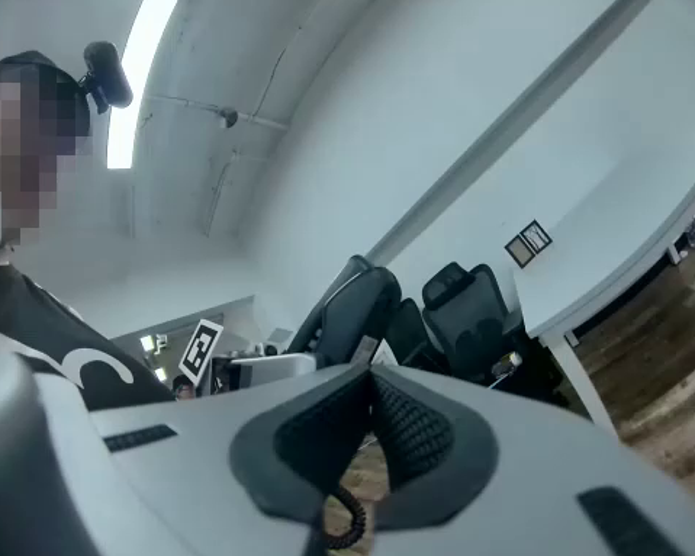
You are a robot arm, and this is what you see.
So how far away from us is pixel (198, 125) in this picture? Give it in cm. 151.3cm
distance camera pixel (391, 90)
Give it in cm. 118.6cm
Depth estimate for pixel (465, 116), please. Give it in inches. 38.4in
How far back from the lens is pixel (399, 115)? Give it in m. 1.205m
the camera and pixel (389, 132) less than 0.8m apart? nope
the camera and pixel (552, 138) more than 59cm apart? yep
